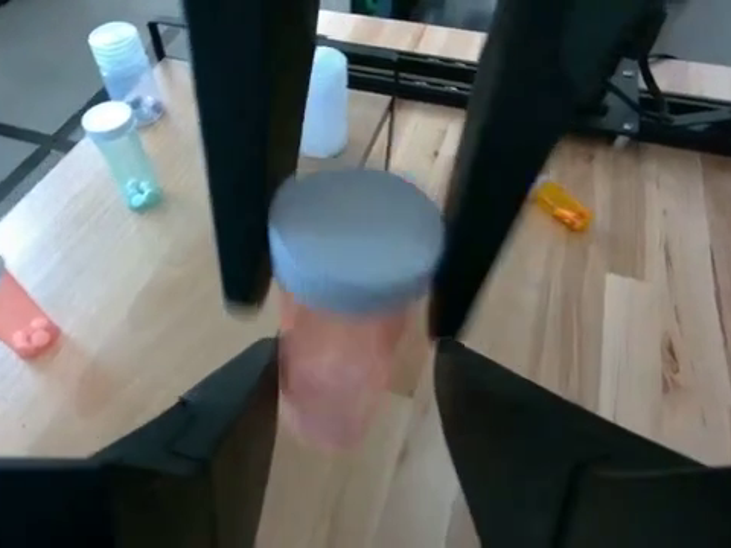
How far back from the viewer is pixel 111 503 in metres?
0.03

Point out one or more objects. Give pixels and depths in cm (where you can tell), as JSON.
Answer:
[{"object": "pink bottle", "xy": [341, 329]}, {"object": "shelf", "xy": [160, 274], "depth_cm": 26.6}]

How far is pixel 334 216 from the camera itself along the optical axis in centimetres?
9.0

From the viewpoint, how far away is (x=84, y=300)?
0.26 metres

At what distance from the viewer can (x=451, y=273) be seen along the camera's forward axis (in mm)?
100

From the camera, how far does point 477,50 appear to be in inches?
26.33

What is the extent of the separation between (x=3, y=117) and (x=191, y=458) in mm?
2475

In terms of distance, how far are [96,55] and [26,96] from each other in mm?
2204

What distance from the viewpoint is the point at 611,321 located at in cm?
43.0

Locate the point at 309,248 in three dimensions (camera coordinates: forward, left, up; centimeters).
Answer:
(8.5, 1.0, 0.4)

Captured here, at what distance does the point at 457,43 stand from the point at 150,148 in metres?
0.50

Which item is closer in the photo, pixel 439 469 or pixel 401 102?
pixel 439 469

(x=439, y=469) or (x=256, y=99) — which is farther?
(x=439, y=469)

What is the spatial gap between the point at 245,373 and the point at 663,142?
2.007 feet

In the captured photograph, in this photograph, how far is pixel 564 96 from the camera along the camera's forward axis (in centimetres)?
8.1

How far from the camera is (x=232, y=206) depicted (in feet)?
0.30

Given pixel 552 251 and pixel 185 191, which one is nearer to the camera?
pixel 185 191

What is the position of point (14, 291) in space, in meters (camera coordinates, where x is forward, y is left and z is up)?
(0.207, 0.158, -0.008)
